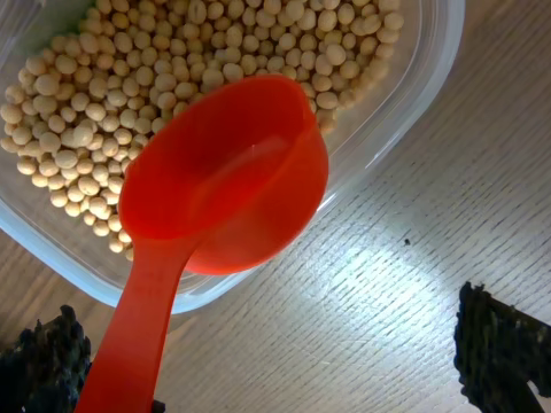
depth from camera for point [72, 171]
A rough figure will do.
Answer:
Somewhere near 5 inches.
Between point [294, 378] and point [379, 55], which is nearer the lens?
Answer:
I'd say point [379, 55].
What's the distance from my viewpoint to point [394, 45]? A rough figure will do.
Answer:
I'd estimate 5 inches.
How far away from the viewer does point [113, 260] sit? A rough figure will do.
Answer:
Point [113, 260] sits about 6 inches away.
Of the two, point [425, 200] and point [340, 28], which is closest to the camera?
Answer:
Point [340, 28] is closer.
